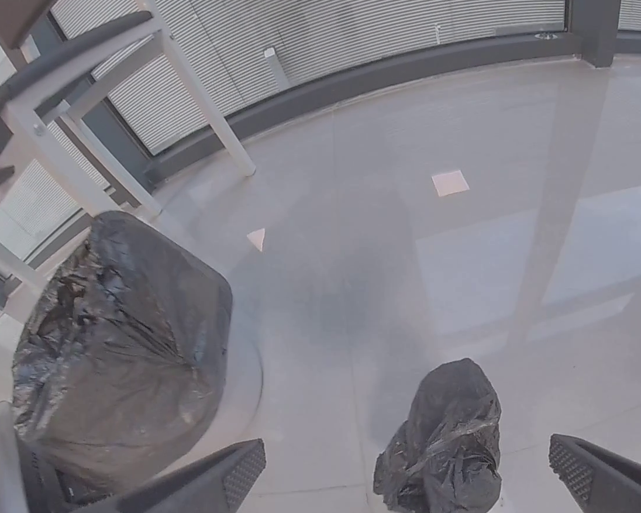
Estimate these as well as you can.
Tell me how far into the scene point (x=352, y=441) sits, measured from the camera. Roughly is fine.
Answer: It's about 31 centimeters away.
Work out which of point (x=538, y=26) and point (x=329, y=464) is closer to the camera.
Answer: Point (x=329, y=464).
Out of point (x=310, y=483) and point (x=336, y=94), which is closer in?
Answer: Point (x=310, y=483), it seems.
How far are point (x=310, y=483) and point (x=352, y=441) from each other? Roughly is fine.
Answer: Somewhere around 7 centimeters.
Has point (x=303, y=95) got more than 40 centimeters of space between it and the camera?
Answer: Yes.
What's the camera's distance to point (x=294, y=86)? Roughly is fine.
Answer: I'd say 86 centimeters.
